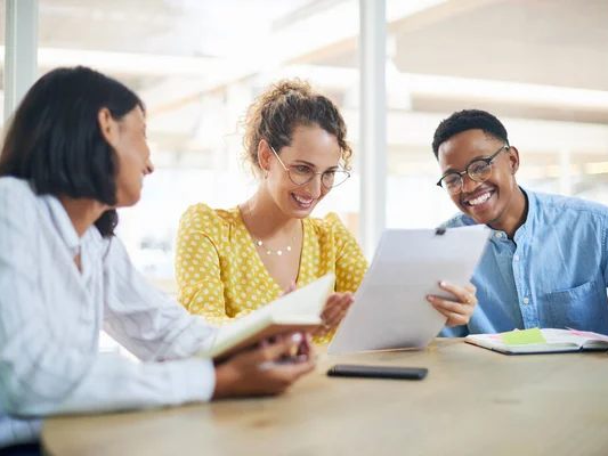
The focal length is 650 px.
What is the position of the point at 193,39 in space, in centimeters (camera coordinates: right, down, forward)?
(-47, -81, 277)

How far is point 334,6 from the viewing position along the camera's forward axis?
3049mm

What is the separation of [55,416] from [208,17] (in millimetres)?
2225

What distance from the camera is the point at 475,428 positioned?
2.93ft

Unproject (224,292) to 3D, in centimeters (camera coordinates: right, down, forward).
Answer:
(-23, 19, 189)

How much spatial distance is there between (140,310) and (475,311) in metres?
1.10

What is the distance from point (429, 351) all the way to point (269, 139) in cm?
84

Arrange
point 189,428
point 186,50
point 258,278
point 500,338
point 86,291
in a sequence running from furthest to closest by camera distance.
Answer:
point 186,50, point 258,278, point 500,338, point 86,291, point 189,428

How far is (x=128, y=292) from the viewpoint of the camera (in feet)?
4.15

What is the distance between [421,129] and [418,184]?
269 mm

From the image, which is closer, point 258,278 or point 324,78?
point 258,278

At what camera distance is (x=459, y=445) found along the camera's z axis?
2.69ft

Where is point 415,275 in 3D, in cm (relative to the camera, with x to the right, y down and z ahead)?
(25, 10, 143)

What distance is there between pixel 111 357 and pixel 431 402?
0.50 m

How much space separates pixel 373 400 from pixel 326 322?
1.61 feet

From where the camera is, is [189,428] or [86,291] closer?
[189,428]

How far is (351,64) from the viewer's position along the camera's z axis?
10.1ft

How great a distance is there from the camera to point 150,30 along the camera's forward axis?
2698mm

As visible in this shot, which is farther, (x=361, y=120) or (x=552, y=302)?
(x=361, y=120)

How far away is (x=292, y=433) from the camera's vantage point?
33.9 inches

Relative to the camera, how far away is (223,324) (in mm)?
1568

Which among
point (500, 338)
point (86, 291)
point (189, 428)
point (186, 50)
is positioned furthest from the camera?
point (186, 50)

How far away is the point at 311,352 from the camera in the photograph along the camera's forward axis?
1.16 metres
